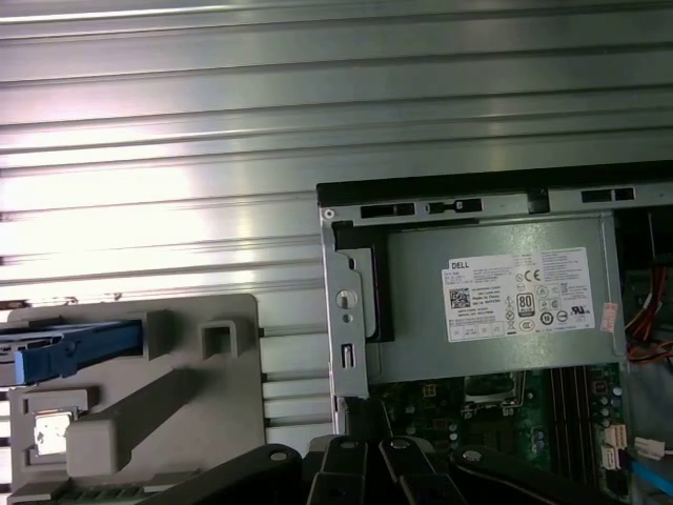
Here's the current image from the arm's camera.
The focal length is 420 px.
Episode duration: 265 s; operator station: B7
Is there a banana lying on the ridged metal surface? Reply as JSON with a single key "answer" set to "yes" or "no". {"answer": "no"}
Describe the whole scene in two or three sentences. An opened computer case sits on a ridged metal surface, with a labelled metal box and part of a green circuit board visible inside it. To the left is a grey fixture holding a blue part and a small silver part. A dark gripper reaches in from the bottom edge.
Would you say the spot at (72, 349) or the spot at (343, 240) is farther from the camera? the spot at (72, 349)
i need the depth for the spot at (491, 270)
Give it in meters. 0.215 m
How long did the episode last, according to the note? 265 s
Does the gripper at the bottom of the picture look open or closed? It looks closed.
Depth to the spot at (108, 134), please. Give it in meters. 0.376 m
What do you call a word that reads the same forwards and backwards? A word that reads the same in both directions is called a palindrome.
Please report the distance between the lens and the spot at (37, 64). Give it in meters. 0.378 m
